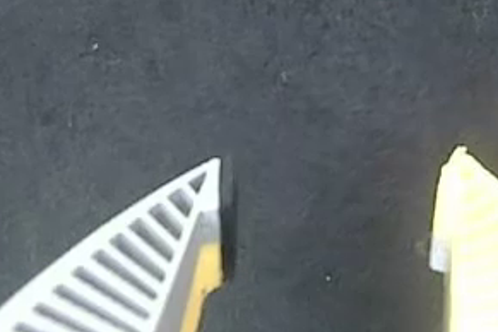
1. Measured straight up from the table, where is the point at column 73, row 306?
It's 79 mm up.
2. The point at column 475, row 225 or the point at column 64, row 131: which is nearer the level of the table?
It's the point at column 64, row 131.
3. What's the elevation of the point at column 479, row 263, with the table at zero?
It's 77 mm up.
